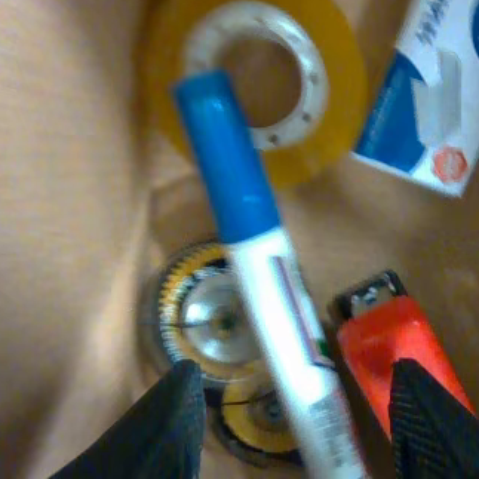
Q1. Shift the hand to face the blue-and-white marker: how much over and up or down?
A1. 4 mm left; 3 mm up.

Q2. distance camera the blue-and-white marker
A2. Roughly 113 mm.

